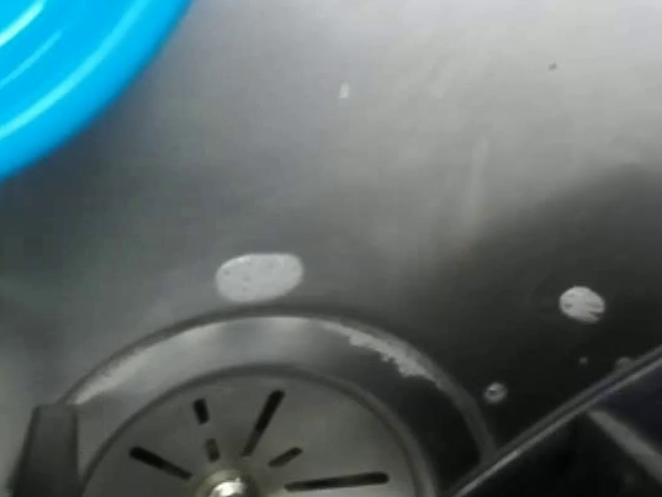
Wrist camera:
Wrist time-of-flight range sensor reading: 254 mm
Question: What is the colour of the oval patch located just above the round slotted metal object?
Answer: White

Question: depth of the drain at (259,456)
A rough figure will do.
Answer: Around 18 centimetres

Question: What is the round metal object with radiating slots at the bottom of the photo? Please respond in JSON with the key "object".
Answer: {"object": "drain strainer"}

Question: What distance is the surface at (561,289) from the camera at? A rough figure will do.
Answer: Around 19 centimetres

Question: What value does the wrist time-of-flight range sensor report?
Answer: The wrist time-of-flight range sensor reports 254 mm.

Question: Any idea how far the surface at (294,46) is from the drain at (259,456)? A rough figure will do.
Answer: Around 8 centimetres

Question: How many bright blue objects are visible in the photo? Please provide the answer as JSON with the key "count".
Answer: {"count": 1}

